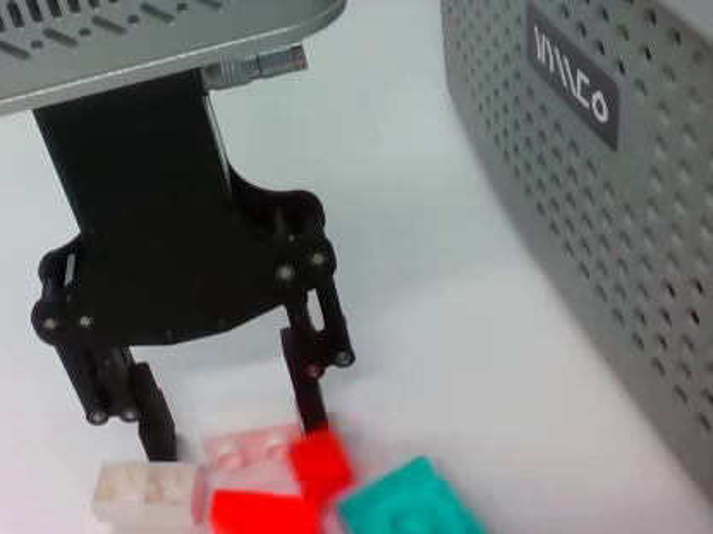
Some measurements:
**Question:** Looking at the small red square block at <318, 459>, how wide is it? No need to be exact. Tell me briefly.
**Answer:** Probably around 15mm.

